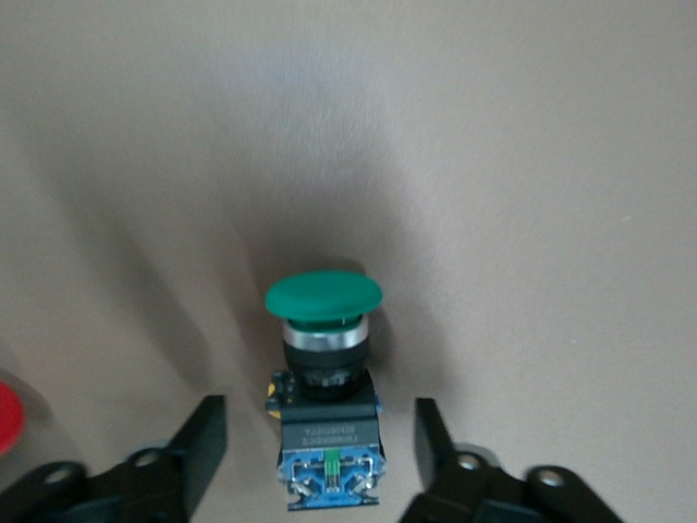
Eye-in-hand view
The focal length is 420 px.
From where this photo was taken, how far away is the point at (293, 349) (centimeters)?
13.6
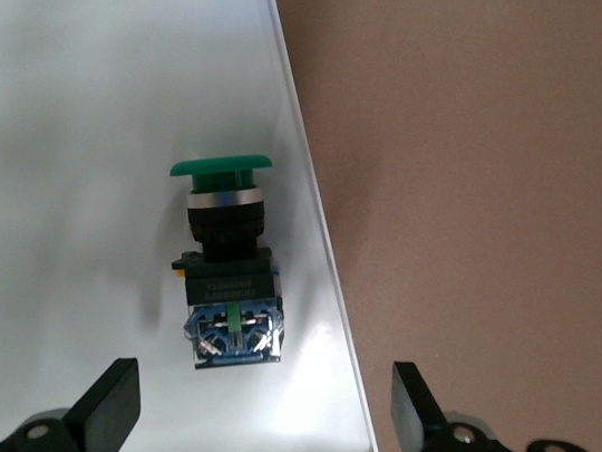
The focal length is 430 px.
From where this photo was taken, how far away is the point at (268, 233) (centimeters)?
19.0
